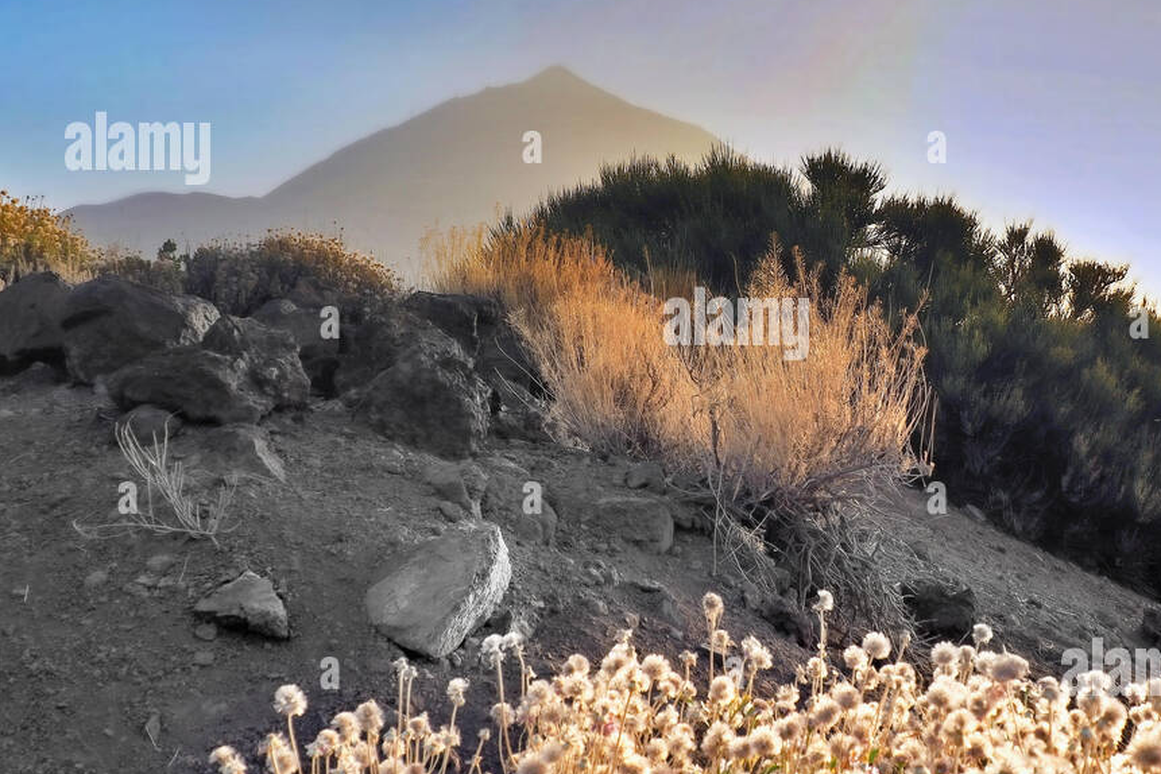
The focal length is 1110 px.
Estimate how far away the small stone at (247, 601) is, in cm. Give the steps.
Edge pixels: (194, 606), (291, 631)
True size ≈ 38.2 cm
Apparent size = sqrt((291 - 194)^2 + (631 - 606)^2) = 100 px
Depth = focal length * true size / apparent size = 1110 * 38.2 / 100 = 424.0 cm
